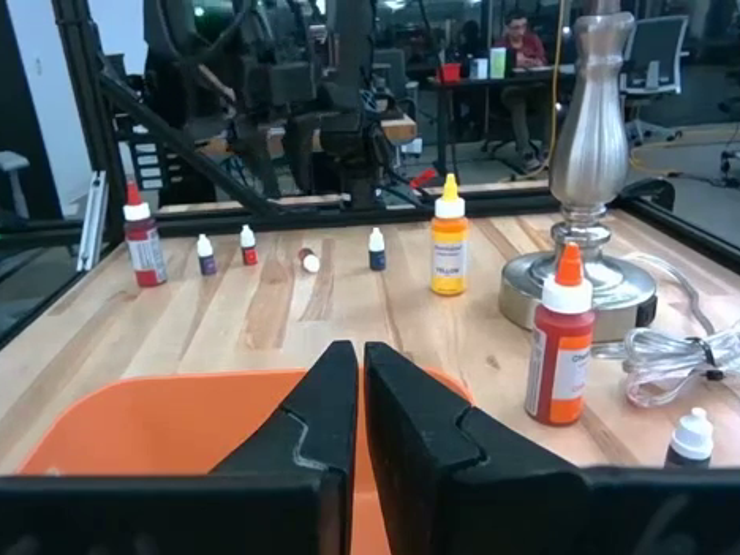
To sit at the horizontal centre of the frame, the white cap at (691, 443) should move left.
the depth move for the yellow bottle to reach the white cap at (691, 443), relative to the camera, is closer
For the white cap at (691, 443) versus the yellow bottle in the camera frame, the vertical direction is down.
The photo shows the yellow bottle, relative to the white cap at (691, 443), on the left.
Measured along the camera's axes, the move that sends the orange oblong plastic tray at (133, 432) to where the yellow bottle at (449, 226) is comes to 22.6 cm right, 13.5 cm up and 21.3 cm forward.
